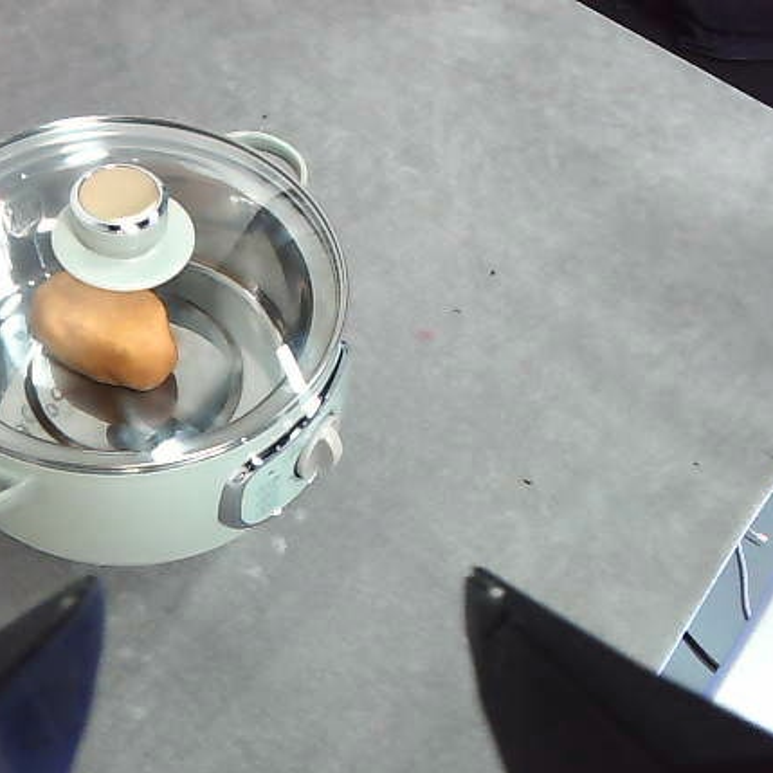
* **the lid at (128, 202) offset left or right of the jaws (m; positive means right):** -0.073
* **tool tip to the potato (m):** 0.365
* **Wrist image vertical direction from the gripper's centerline for the lid at (128, 202):** up
* **the lid at (128, 202) along-axis distance ahead of gripper (m):** 0.285
